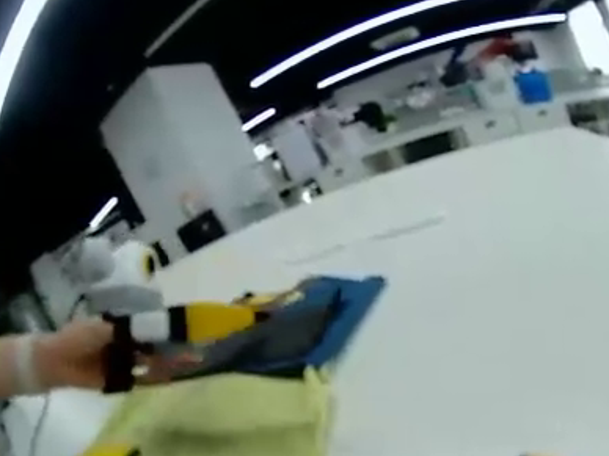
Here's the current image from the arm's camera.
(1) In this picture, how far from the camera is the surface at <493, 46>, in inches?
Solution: roughly 189.1 inches
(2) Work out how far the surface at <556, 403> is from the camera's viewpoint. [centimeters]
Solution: roughly 12.5 centimeters
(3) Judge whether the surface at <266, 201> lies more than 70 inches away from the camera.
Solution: yep
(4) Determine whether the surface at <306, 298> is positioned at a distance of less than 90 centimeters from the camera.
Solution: yep
